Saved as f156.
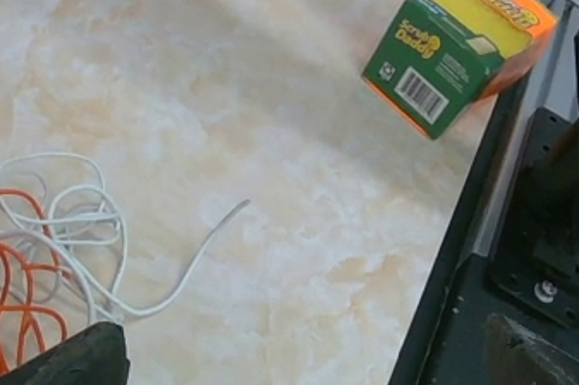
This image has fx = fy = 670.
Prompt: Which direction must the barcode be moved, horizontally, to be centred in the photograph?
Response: left

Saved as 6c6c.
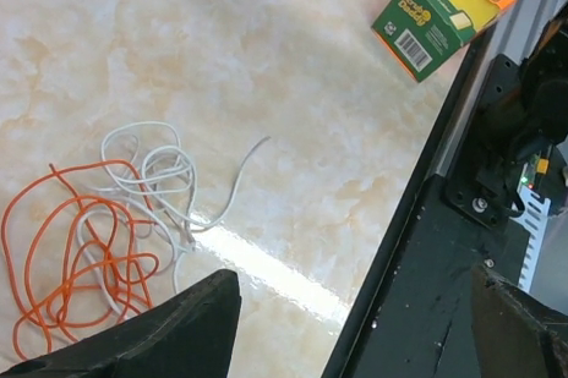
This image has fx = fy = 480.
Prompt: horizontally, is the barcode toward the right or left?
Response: right

